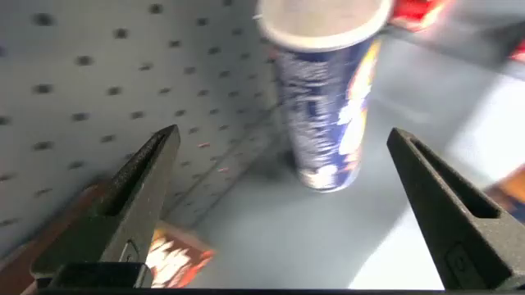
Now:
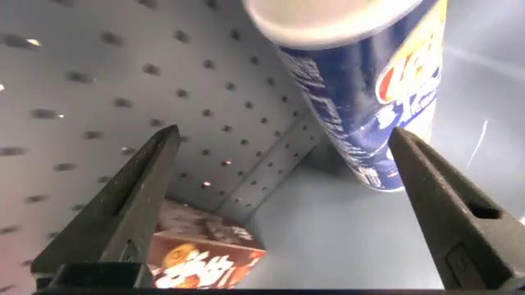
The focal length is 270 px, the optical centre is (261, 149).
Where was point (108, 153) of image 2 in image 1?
[84, 140]
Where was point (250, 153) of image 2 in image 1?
[207, 157]
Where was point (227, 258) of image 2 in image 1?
[186, 252]
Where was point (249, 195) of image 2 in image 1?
[199, 200]
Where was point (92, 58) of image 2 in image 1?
[95, 46]
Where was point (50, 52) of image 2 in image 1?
[61, 32]
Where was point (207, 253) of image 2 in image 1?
[171, 243]
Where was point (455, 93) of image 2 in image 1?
[364, 119]
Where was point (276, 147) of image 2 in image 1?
[229, 154]
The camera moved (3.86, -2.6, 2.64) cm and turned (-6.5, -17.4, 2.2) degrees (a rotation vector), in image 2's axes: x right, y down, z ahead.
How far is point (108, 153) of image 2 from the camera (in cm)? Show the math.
Same point in image 1: (84, 140)
Lens distortion: small
Without the rotation = (84, 140) rotated by (6.5, 17.4, -2.2) degrees = (183, 117)
Parallax in x = 183 - 108 = 75 px
Pixels from centre = 183 - 261 = -78 px
Depth = (focal length * move right - pixels from centre * move ahead) / parallax = (270 * 3.86 - (-78) * 2.64) / 75 = (1042.2 - (-205.92)) / 75 = 1248.12 / 75 = 16.6 cm
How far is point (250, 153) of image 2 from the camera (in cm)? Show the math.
Same point in image 1: (207, 157)
Lens distortion: small
Without the rotation = (207, 157) rotated by (6.5, 17.4, -2.2) degrees = (290, 127)
Parallax in x = 290 - 250 = 40 px
Pixels from centre = 290 - 261 = 29 px
Depth = (focal length * move right - pixels from centre * move ahead) / parallax = (270 * 3.86 - 29 * 2.64) / 40 = (1042.2 - 76.56) / 40 = 965.64 / 40 = 24.1 cm
